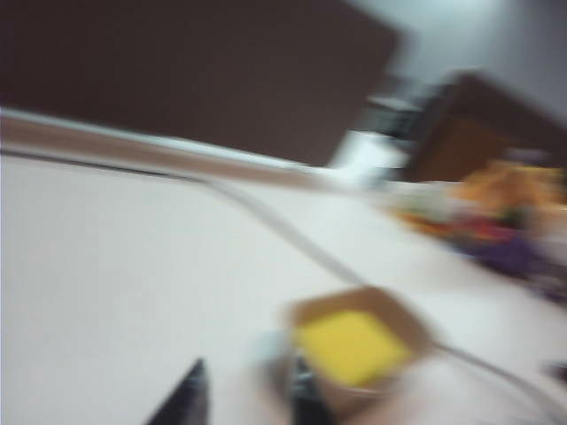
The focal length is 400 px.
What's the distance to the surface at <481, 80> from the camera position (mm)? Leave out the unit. 943
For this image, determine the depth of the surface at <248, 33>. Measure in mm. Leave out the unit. 689
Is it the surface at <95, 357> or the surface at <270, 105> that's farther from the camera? surface at <270, 105>
